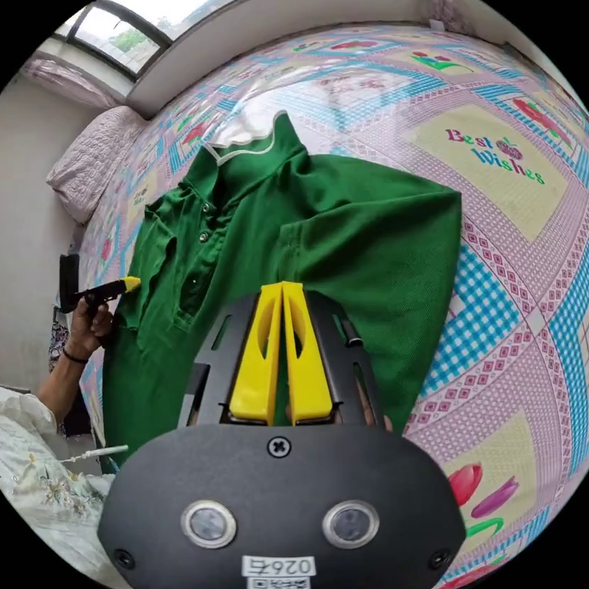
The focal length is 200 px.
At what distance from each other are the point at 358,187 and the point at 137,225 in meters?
0.554

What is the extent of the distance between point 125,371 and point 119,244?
1.370 ft

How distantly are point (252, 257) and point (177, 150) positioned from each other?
53.3 centimetres

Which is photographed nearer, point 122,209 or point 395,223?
point 395,223

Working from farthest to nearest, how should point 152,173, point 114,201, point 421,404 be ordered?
point 114,201 > point 152,173 > point 421,404

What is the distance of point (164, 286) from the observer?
27.8 cm

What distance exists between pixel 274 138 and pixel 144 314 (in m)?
0.356

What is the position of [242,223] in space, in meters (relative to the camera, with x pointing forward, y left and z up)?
(0.232, 0.065, 0.088)

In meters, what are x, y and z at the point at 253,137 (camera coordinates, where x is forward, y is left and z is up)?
(0.285, 0.069, 0.282)

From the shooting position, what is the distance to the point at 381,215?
0.545ft

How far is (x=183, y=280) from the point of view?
0.260 m

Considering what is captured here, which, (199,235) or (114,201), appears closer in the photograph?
(199,235)

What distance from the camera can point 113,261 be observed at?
464 millimetres

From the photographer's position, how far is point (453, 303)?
13.6cm

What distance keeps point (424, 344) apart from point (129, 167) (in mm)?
1397

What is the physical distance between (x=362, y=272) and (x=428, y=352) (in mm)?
89

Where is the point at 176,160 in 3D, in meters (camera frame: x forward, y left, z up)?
(0.411, 0.319, 0.372)

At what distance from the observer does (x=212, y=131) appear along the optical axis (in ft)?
1.210

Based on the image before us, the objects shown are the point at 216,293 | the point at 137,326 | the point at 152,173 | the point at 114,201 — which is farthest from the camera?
the point at 114,201

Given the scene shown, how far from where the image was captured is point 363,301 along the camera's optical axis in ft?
0.547

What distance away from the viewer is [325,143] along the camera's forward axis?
0.221 meters

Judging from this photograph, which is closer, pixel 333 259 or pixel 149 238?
pixel 333 259

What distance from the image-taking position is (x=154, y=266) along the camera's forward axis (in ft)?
0.968
